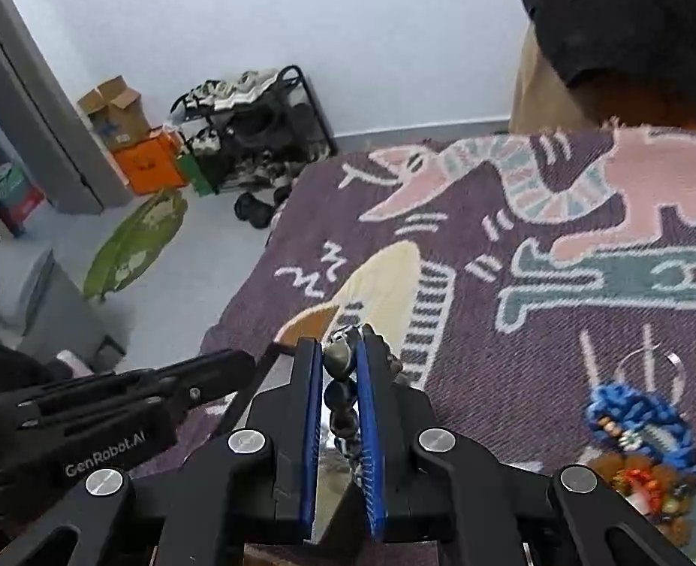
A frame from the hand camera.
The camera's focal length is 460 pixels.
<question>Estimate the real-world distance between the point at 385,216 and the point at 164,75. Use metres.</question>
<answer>2.04</answer>
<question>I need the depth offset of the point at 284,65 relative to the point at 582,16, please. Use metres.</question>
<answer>1.32</answer>
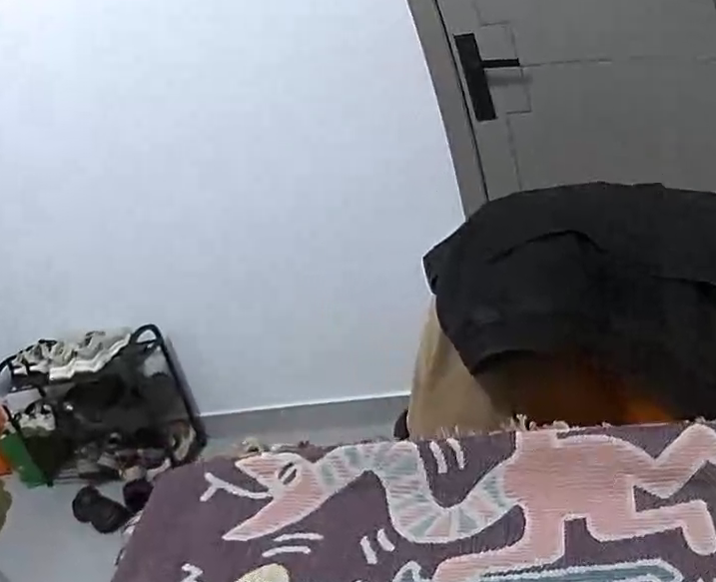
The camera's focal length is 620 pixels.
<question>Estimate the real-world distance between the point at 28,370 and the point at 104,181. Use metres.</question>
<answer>0.68</answer>
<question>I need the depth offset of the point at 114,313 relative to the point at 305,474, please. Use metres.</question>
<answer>1.41</answer>
